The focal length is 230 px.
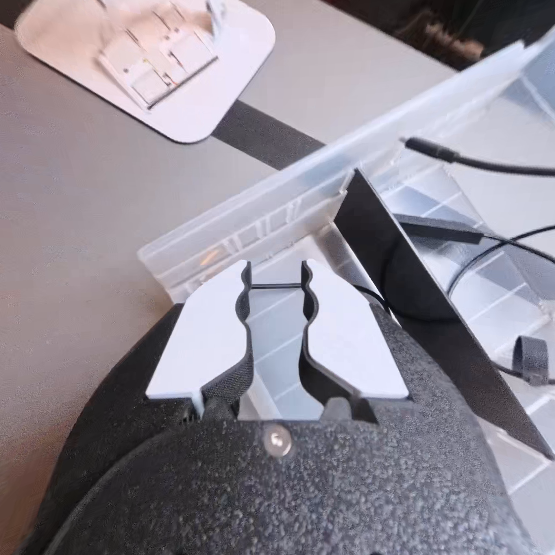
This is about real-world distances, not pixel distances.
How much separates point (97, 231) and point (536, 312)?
417mm

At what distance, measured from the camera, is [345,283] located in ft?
0.348

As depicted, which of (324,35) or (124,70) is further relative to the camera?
(324,35)

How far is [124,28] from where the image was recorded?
0.223 m

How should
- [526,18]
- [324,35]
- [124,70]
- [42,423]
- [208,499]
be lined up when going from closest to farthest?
1. [208,499]
2. [42,423]
3. [124,70]
4. [324,35]
5. [526,18]

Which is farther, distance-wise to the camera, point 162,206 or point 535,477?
point 162,206

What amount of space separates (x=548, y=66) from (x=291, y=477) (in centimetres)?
25.5

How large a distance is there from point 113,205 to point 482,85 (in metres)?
0.295

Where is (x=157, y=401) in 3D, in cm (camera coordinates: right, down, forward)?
(-3.1, 3.2, 6.1)

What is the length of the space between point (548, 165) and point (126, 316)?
43.9 cm

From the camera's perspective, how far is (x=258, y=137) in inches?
9.13

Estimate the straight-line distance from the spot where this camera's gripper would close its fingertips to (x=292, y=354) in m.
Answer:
0.100

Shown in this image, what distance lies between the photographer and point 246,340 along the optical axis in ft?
0.255

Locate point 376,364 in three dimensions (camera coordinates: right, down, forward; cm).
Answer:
(3.0, 2.6, 7.0)

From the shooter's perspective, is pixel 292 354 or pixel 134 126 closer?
pixel 292 354

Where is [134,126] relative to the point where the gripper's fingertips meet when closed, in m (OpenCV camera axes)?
(-0.140, -0.140, 0.085)

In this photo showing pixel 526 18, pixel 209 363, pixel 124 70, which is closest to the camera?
pixel 209 363

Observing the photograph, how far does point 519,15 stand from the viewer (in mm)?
1014

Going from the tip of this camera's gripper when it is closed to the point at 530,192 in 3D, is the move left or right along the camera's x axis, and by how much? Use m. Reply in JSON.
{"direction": "right", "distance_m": 0.253}

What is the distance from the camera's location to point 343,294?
0.326ft

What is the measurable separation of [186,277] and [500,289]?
0.921ft

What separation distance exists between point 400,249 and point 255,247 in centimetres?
10.0

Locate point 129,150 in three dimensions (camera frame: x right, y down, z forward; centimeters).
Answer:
(-14.4, -12.3, 22.6)

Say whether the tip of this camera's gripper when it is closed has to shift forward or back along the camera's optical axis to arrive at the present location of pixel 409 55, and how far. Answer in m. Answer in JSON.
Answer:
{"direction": "forward", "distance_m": 0.103}

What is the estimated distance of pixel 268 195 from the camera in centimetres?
12.3

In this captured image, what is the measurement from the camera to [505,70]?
14.2 cm

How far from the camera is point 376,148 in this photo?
144 millimetres
